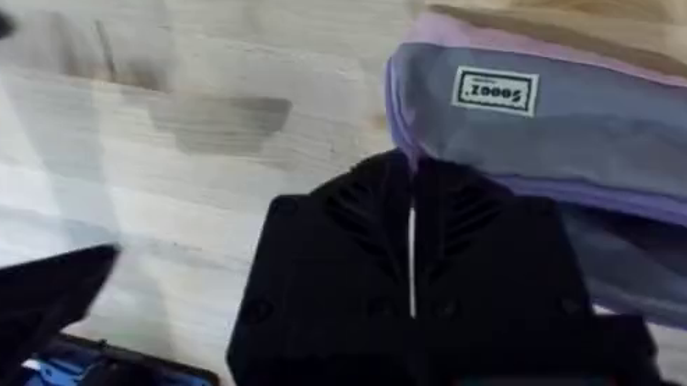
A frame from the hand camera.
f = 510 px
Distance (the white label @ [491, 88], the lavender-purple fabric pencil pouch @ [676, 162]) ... 87 mm
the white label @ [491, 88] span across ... 19 mm
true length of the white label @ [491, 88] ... 38 mm
